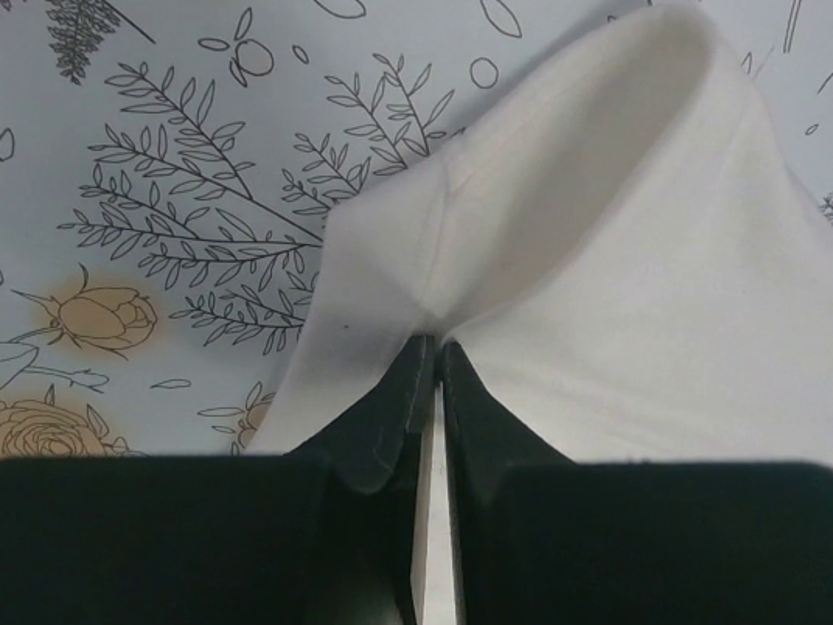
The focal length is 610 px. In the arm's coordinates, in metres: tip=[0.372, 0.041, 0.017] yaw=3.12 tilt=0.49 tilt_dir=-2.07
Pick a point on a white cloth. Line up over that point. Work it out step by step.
White cloth: at (616, 243)
Spot straight below the gripper: (426, 335)
Error right in the image: about 0.049 m
Error up in the image: about 0.023 m
Image right, in the arm's axes = (cos(yaw), sin(yaw)) = (cos(3.12), sin(3.12)) = (-1.000, 0.022)
Image up, in the arm's axes = (-sin(yaw), cos(yaw)) = (-0.022, -1.000)
Move = error right * image right + error up * image up = 0.049 * (-1.000, 0.022) + 0.023 * (-0.022, -1.000) = (-0.050, -0.022) m
New position = tip + move = (0.372, 0.041) + (-0.050, -0.022) = (0.322, 0.019) m
Distance to move = sqrt((-0.050)^2 + (-0.022)^2) = 0.055 m
Lined up to begin with (within 0.02 m)? 0.055 >= 0.02, so no
